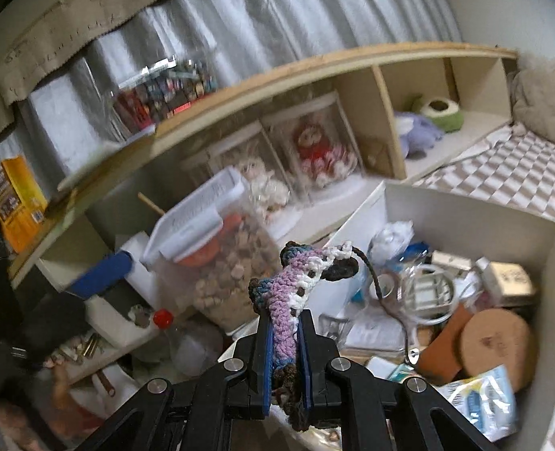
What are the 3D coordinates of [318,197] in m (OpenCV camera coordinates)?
(0.086, -0.060, 0.526)

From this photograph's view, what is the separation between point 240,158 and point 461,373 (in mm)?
466

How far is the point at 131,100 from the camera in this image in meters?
0.283

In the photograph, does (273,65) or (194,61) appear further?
(273,65)

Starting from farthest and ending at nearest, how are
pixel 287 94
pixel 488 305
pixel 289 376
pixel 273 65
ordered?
pixel 273 65 → pixel 287 94 → pixel 488 305 → pixel 289 376

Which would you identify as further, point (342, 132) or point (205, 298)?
point (342, 132)

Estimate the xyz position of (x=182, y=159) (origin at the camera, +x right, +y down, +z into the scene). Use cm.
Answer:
(-17.0, -12.3, 41.8)

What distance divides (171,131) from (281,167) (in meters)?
0.244

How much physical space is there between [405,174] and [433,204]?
8.30 inches

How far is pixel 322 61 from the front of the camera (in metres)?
0.329

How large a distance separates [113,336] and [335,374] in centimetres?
51.1

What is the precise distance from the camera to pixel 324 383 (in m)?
0.067

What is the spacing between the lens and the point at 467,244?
0.872ft

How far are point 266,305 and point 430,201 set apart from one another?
10.98 inches

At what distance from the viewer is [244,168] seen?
0.465 m

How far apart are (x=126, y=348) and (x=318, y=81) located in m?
0.650

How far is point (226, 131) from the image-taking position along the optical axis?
41.7 cm

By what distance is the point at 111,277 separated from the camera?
0.477 feet

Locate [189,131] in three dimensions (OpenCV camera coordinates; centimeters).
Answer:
(-12.3, -13.4, 31.6)

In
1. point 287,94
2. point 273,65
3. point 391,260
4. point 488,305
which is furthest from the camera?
point 273,65

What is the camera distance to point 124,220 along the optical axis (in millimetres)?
562

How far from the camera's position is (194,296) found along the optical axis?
0.880ft

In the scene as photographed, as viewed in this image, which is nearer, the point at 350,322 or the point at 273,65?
the point at 350,322
